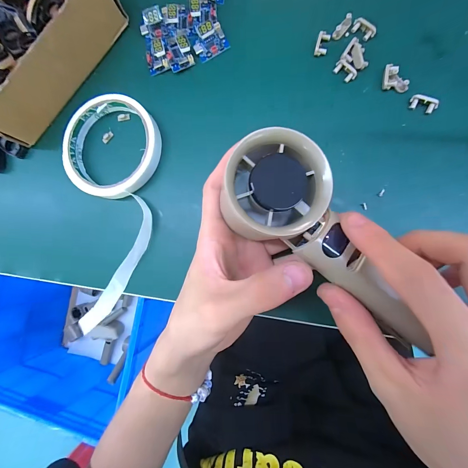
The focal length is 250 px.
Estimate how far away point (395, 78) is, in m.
0.197
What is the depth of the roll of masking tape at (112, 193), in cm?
23.3
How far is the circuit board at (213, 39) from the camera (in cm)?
22.5
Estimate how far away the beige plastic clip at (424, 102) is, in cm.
19.6
